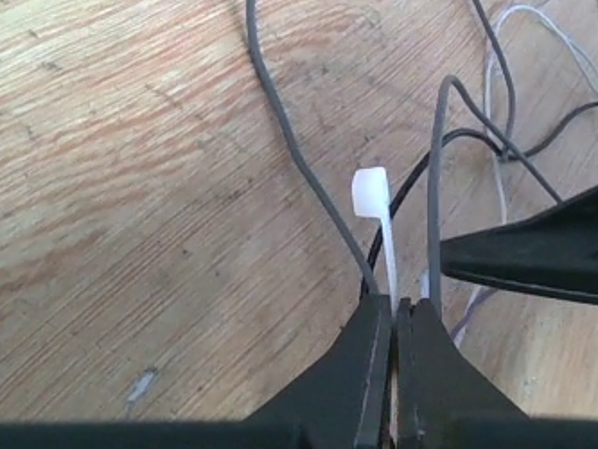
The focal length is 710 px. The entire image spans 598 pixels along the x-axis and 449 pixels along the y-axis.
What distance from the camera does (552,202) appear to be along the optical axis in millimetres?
306

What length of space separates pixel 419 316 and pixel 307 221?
8.5cm

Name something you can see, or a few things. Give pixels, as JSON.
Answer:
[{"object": "zip tie", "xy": [386, 232]}, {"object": "grey wire", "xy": [277, 106]}]

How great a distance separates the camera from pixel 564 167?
1.062 ft

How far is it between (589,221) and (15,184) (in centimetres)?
13.6

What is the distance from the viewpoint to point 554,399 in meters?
0.265

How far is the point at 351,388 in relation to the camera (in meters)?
0.092

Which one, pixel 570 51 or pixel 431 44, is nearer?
pixel 431 44

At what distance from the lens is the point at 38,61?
0.164 metres

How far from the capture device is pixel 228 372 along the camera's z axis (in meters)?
0.174

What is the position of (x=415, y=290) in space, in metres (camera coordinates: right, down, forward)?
(0.038, 0.021, 0.228)

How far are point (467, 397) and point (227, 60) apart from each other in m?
0.139

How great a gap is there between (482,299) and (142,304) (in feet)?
0.439

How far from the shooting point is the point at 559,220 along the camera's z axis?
0.175 m

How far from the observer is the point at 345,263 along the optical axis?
209mm

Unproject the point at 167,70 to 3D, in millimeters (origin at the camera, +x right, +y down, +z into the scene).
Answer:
(-33, -39, 186)

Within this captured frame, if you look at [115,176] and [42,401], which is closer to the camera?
[42,401]

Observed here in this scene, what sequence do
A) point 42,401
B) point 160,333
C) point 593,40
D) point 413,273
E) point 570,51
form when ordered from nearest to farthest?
point 42,401 < point 160,333 < point 413,273 < point 570,51 < point 593,40
